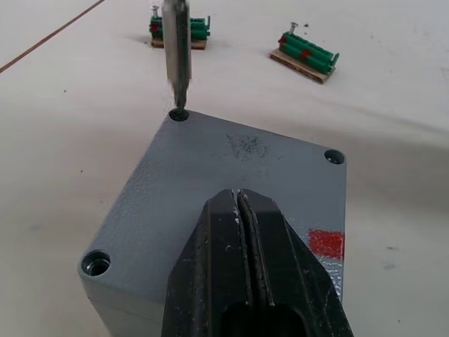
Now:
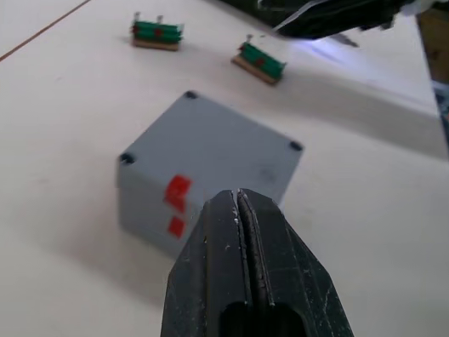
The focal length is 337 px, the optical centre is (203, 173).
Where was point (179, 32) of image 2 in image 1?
[207, 26]
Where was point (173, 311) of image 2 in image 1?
on the gripper
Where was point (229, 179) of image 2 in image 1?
hidden
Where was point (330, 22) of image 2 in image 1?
moved
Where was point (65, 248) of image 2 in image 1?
[56, 317]
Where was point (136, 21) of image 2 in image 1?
[153, 17]
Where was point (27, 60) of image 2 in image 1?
[30, 72]
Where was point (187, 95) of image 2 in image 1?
moved
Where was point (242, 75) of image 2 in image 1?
[284, 72]
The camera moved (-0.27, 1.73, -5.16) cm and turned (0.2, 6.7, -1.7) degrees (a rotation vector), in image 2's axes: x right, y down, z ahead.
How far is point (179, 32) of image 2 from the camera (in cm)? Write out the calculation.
Match in image 1: (207, 26)
Lens distortion: small
Corrected for the turn = (207, 26) rotated by (-0.2, -6.7, 1.7) degrees = (172, 26)
Parallax in x = 172 − 179 = -7 px, too small to triangulate
Depth by eye ≈ 31.6 cm
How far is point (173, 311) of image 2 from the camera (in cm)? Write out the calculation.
Match in image 1: it moves with the camera, so can't triangulate
Depth by eye ≈ 5.9 cm
